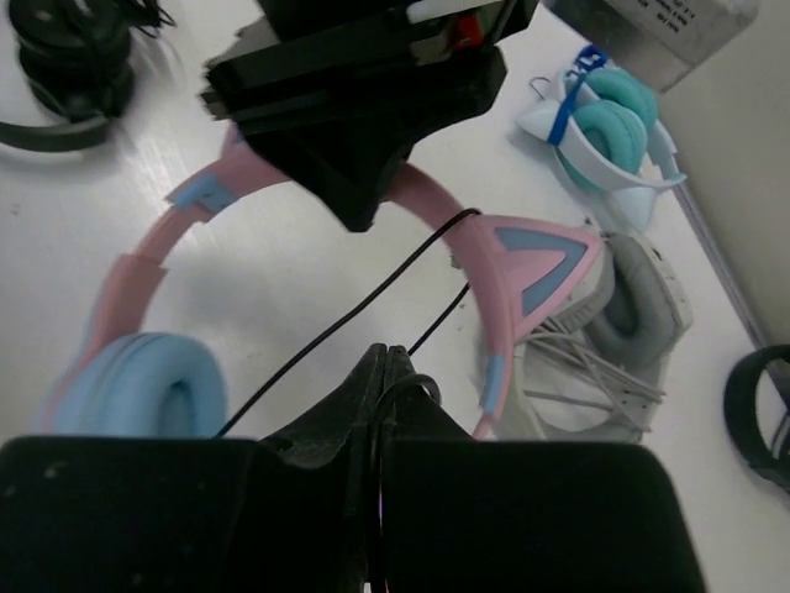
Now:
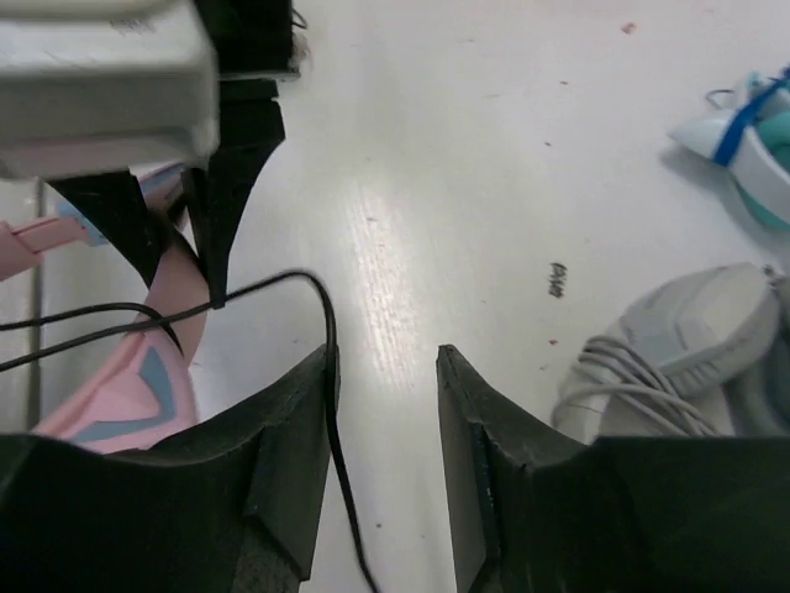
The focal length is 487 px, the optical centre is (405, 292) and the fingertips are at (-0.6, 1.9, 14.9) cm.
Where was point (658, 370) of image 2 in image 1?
[555, 318]
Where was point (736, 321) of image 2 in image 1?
[597, 275]
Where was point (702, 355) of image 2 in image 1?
[582, 302]
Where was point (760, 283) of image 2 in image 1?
[600, 240]
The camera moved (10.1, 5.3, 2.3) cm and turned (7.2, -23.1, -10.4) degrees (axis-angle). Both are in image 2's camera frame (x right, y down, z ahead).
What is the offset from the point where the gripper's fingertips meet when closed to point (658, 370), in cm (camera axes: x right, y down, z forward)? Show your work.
Same point in image 1: (555, 318)
Lens distortion: small
Corrected for the turn = (555, 318) rotated by (-7.2, 23.1, 10.4) degrees = (806, 451)
Disparity in x = 806 - 658 = 148 px
Pixels from centre = 806 - 405 = 401 px
Depth = (focal length · move right - pixels from centre · move ahead) / disparity = (487 · 10.1 - 401 · 2.3) / 148 = (4918.7 - 922.3) / 148 = 3996.4 / 148 = 27.0 cm
Right of the camera ≈ 14.2 cm
Down from the camera ≈ 4.3 cm
Offset = (right, down, depth) - fingertips = (14.2, 4.3, 27.0) - (-0.6, 1.9, 14.9) = (14.8, 2.4, 12.1) cm
Is that point where the fingertips would close? no
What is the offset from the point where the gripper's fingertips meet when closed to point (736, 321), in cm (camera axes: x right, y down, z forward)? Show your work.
Same point in image 1: (597, 275)
Lens distortion: small
Corrected for the turn = (597, 275) rotated by (-7.2, 23.1, 10.4) degrees = (882, 409)
Disparity in x = 882 - 736 = 146 px
Pixels from centre = 882 - 405 = 477 px
Depth = (focal length · move right - pixels from centre · move ahead) / disparity = (487 · 10.1 - 477 · 2.3) / 146 = (4918.7 - 1097.1) / 146 = 3821.6 / 146 = 26.2 cm
Right of the camera ≈ 18.1 cm
Down from the camera ≈ 1.6 cm
Offset = (right, down, depth) - fingertips = (18.1, 1.6, 26.2) - (-0.6, 1.9, 14.9) = (18.7, -0.3, 11.3) cm
Is that point where the fingertips would close? no
